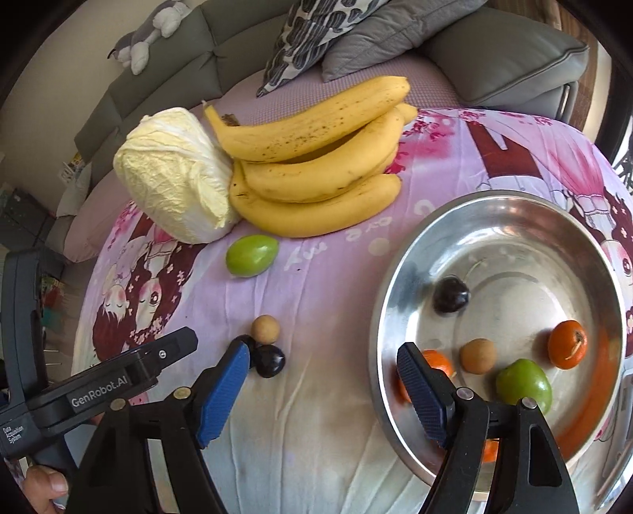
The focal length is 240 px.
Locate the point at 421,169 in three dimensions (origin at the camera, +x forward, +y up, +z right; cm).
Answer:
(22.6, 11.7, 10.8)

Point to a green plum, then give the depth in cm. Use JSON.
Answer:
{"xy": [252, 255], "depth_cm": 21.8}

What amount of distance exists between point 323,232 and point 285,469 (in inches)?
8.56

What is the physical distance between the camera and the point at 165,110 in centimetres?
14.4

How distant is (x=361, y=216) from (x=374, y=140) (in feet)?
0.239

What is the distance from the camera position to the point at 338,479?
14.0 centimetres

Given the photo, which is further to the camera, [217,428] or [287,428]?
[287,428]

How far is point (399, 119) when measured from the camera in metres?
0.182

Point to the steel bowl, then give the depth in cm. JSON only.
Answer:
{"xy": [514, 206], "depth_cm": 14.8}

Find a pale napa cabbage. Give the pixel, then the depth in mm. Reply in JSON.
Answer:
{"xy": [174, 174], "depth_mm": 164}

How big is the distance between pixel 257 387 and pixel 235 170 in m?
0.211

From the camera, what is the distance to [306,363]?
0.189 metres

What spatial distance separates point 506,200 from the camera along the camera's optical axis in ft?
0.488

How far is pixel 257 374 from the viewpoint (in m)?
0.199

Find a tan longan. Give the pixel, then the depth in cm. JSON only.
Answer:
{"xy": [266, 329], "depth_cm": 19.5}

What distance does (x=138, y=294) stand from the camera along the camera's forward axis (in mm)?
304

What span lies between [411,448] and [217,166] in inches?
10.86

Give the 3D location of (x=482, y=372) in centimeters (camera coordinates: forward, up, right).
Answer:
(12.9, -6.4, 11.0)

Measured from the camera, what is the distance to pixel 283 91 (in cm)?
39.1

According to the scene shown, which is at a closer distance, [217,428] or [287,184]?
[217,428]

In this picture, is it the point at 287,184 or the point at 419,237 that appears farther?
the point at 287,184
